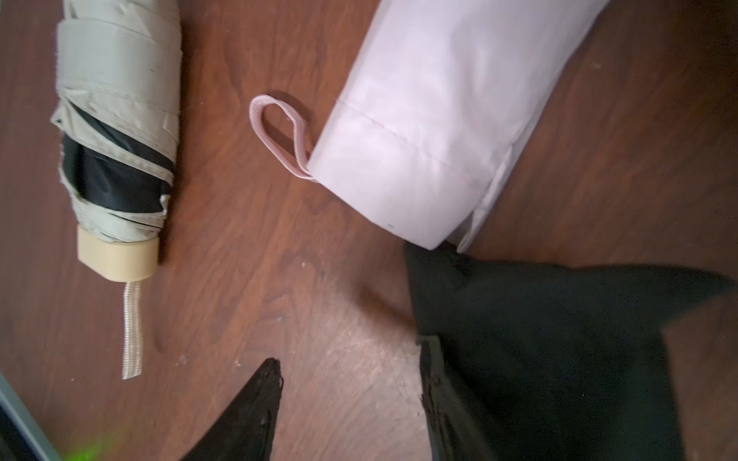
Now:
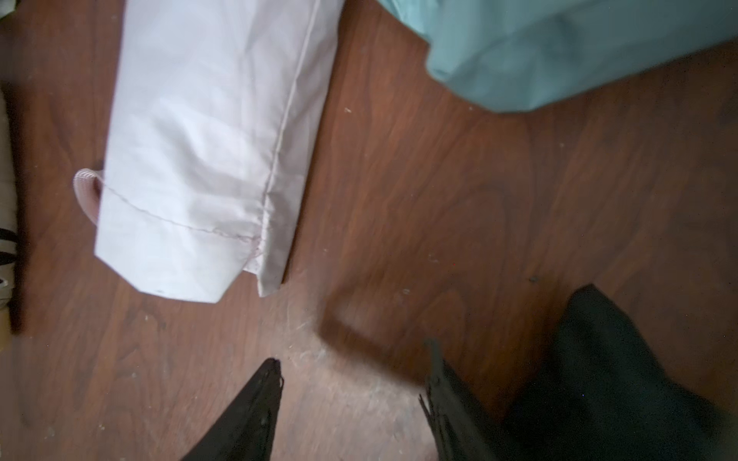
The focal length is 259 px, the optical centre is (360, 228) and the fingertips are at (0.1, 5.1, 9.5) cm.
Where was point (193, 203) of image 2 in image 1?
[457, 138]
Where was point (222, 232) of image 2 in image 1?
[467, 175]
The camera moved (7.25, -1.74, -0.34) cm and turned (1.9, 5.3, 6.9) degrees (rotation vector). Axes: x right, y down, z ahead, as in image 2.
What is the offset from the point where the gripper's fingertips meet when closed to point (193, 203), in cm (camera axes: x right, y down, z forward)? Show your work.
Same point in image 1: (457, 138)
Lens distortion: small
With the camera's turn undone = (457, 138) rotated by (-1.9, -5.3, -6.9) degrees = (419, 141)
Disparity in x = 419 - 193 = 226 px
Pixels from centre = 419 - 360 = 59 px
Depth = (focal length * move right - pixels from centre * move ahead) / disparity = (259 * 7.25 - 59 * (-0.34)) / 226 = (1877.75 - (-20.06)) / 226 = 1897.81 / 226 = 8.4 cm
Right of the camera = (x - centre x) * depth / focal length = (193 - 360) * 8.4 / 259 = -5.4 cm
Down from the camera = (y - centre y) * depth / focal length = (203 - 228) * 8.4 / 259 = -0.8 cm
From the fingertips = (right, down, depth) - fingertips = (-5.4, -0.8, 8.4) - (0.1, 5.1, 9.5) = (-5.5, -5.9, -1.1) cm
Between the fingers? no
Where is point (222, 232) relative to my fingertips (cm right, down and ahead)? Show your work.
Same point in image 1: (467, 175)
Lens distortion: small
With the camera's turn undone = (467, 175) rotated by (-1.9, -5.3, -6.9) degrees = (433, 175)
Disparity in x = 433 - 222 = 211 px
Pixels from centre = 433 - 360 = 73 px
Depth = (focal length * move right - pixels from centre * move ahead) / disparity = (259 * 7.25 - 73 * (-0.34)) / 211 = (1877.75 - (-24.82)) / 211 = 1902.57 / 211 = 9.0 cm
Right of the camera = (x - centre x) * depth / focal length = (222 - 360) * 9.0 / 259 = -4.8 cm
Down from the camera = (y - centre y) * depth / focal length = (232 - 228) * 9.0 / 259 = 0.1 cm
From the fingertips = (right, down, depth) - fingertips = (-4.8, 0.1, 9.0) - (0.1, 5.1, 9.5) = (-4.9, -5.0, -0.5) cm
Between the fingers? no
